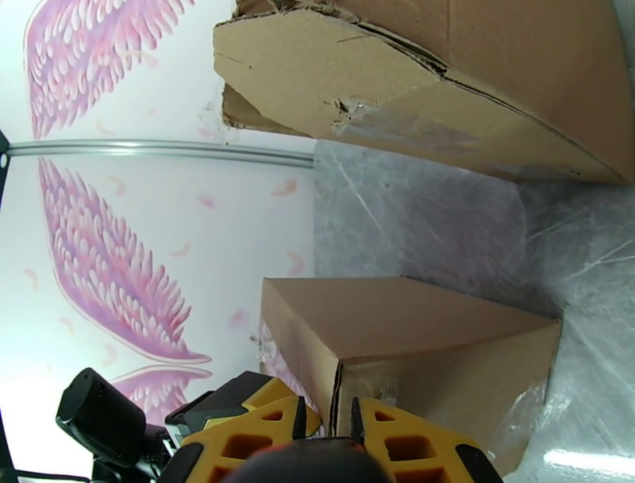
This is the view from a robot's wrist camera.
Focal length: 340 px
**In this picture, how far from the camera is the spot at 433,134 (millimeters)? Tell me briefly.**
Seen from the camera, the spot at 433,134 lies at a depth of 142 mm.

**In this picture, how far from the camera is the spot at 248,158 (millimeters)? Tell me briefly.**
Seen from the camera, the spot at 248,158 lies at a depth of 817 mm.

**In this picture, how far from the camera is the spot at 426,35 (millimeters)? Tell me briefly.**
Seen from the camera, the spot at 426,35 lies at a depth of 73 mm.

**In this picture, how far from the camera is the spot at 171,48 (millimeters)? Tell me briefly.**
Seen from the camera, the spot at 171,48 lies at a depth of 456 mm.

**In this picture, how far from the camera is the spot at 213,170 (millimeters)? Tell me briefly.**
Seen from the camera, the spot at 213,170 lies at a depth of 798 mm.

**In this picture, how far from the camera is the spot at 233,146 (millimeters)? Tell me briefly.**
Seen from the camera, the spot at 233,146 lies at a depth of 804 mm.

